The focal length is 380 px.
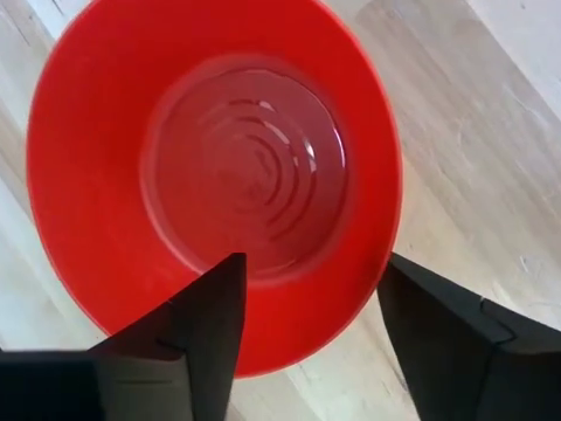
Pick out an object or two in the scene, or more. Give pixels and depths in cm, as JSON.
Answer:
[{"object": "red bowl", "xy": [217, 176], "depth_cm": 15.4}]

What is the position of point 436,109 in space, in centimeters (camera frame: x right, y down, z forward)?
(5.3, -3.5, 12.9)

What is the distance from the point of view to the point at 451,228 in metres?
0.13

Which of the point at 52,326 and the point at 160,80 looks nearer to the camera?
the point at 160,80

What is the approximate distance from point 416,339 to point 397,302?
0.035 ft

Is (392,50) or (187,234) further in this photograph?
(187,234)

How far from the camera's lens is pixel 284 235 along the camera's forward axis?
5.88 inches

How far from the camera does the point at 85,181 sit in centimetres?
14.0

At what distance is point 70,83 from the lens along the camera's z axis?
0.12 m

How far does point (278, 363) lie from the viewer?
4.29 inches

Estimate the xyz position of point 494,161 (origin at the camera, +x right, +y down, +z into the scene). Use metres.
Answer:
(0.072, -0.016, 0.126)

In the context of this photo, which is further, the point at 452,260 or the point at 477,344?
the point at 452,260

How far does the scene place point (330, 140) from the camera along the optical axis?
13.8cm

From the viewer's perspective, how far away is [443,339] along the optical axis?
7.1 cm

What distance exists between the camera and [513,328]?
6.3 cm

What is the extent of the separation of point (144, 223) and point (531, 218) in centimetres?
14.4

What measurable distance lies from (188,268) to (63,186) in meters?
0.06
